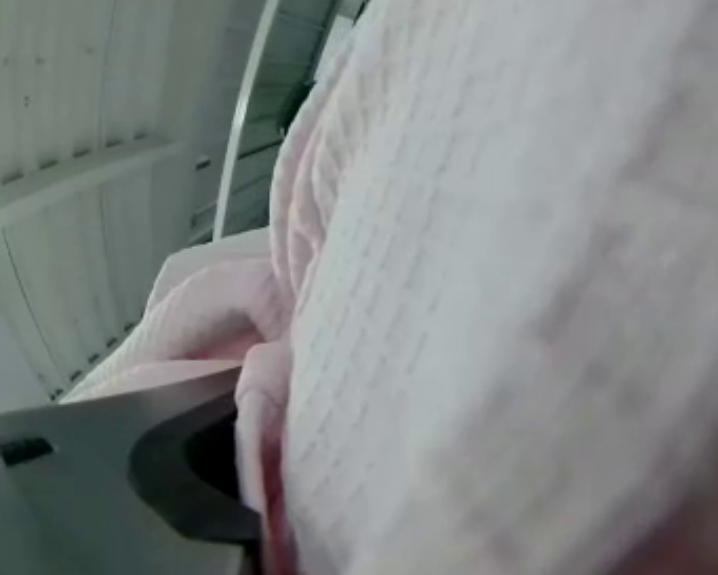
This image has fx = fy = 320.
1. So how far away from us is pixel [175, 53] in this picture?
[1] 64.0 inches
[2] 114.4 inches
1
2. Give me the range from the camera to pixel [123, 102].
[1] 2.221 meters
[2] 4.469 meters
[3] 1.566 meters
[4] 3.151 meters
3
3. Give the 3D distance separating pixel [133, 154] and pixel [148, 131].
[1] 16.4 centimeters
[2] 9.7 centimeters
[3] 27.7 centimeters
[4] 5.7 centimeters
3
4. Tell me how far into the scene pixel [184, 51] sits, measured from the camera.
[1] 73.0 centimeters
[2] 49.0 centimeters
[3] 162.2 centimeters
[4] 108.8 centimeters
3
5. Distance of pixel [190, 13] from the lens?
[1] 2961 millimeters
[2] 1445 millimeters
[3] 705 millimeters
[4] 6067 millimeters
2
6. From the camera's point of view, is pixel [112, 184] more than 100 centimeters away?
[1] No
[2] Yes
2
